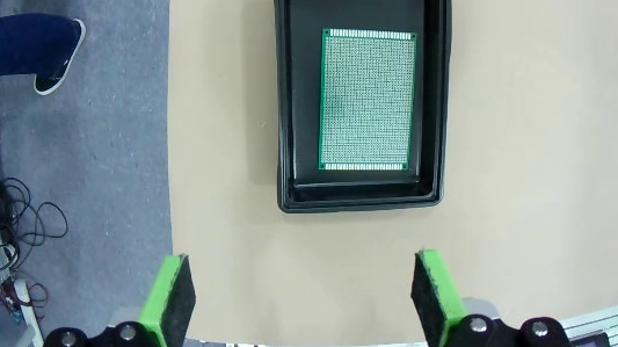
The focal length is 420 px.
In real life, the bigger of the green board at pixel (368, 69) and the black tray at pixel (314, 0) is the black tray.
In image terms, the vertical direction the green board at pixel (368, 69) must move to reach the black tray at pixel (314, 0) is up.
